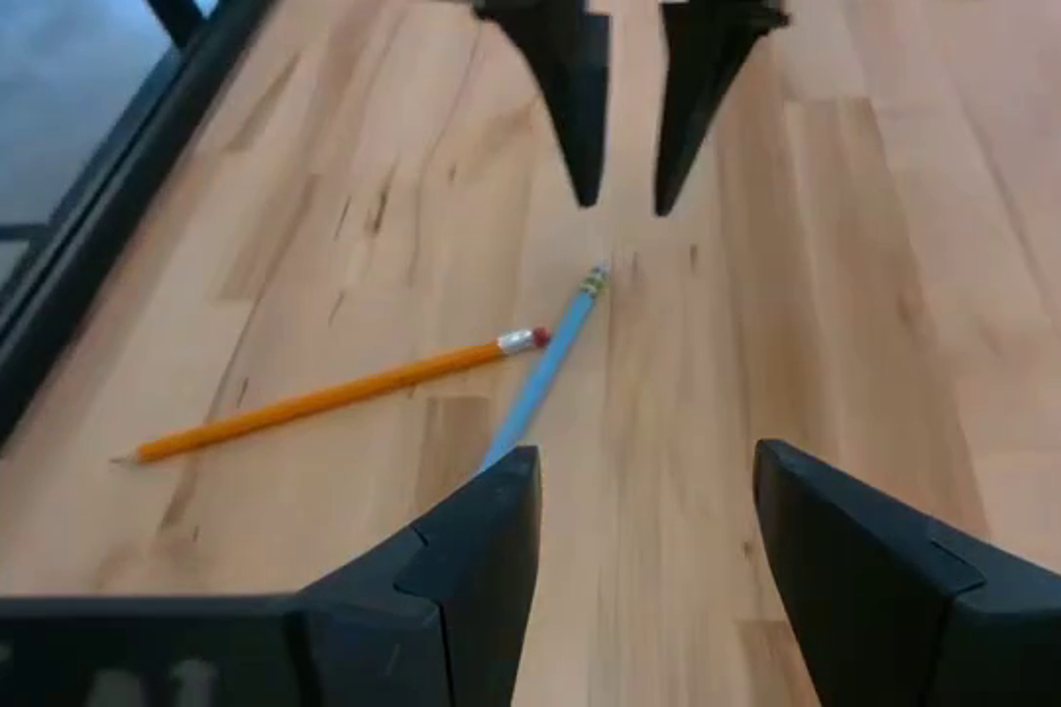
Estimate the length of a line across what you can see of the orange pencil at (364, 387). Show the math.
True span ≈ 19.1 cm
Edges: (117, 461), (546, 333)
Span in the image = √((546 − 117)² + (461 − 333)²) = 448 px
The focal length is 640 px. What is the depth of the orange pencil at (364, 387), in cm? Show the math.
Distance = focal length × true span ÷ span in the image = 640 × 19.1 ÷ 448 = 27.3 cm
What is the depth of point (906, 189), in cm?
29.2
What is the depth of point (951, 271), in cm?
26.4
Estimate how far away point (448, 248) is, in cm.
31.1
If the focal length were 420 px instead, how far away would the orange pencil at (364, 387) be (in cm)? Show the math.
Distance = focal length × true span ÷ span in the image = 420 × 19.1 ÷ 448 = 17.9 cm
